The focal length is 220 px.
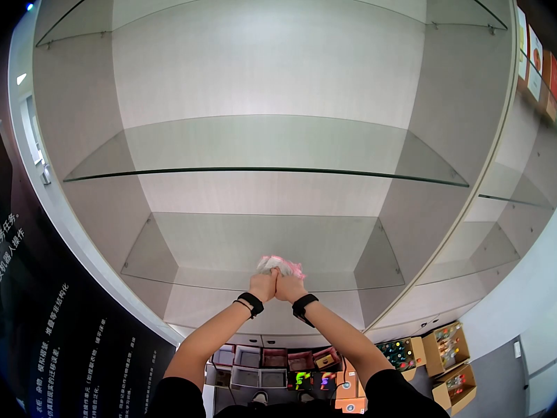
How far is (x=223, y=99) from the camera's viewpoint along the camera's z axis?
21.32 inches

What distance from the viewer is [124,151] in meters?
0.584

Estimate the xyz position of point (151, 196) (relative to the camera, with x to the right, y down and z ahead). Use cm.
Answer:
(-52.1, -5.3, 77.0)

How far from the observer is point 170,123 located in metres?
0.576

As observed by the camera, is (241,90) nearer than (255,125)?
Yes

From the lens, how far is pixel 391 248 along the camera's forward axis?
2.306ft

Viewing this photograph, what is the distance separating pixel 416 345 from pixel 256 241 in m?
1.342

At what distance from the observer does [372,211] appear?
2.714ft

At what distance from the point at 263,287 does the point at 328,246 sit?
56.9 centimetres

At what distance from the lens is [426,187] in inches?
20.16

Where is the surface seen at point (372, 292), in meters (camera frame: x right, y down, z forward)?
(0.426, 0.382, 0.861)

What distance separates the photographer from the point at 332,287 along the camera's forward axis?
4.096 feet

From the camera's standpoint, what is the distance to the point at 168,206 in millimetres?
804

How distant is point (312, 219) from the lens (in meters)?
0.869

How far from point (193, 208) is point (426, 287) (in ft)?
4.602

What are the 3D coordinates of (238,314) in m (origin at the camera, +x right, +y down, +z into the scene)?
(-0.085, 0.218, 0.403)

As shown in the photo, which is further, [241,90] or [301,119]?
[301,119]

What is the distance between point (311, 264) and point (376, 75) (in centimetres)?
91.5

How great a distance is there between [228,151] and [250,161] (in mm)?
76

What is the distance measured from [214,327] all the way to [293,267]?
31.6cm
